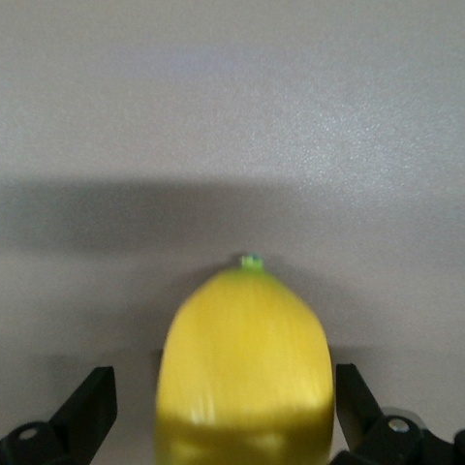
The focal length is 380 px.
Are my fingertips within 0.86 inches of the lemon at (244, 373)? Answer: no
